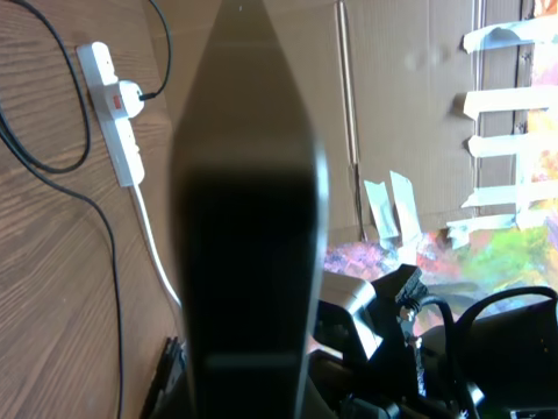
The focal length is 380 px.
Input: Is the camera closer to the spot at pixel 394,375 than to the spot at pixel 150,236? Answer yes or no.
Output: yes
Input: From this vantage point, how far off is the spot at pixel 394,40, in m? Just the number.
Output: 0.884
Input: How far away from the viewer does the spot at pixel 539,326 sit, in m? Just the number.
Output: 0.222
Input: Is the spot at pixel 443,150 farther from the camera than the spot at pixel 507,395, or is it the other way around?
Output: spot at pixel 443,150
Input: i need the depth for the spot at pixel 510,111
Measure in m. Just the number.
Output: 0.964
Input: Tell me the distance between the spot at pixel 539,326 and the spot at pixel 150,236. Measure in m. Just the number.
Output: 0.550
Input: What's the length of the vector from the spot at pixel 443,150 to the spot at pixel 510,111, in m? Just the number.
Output: 0.178
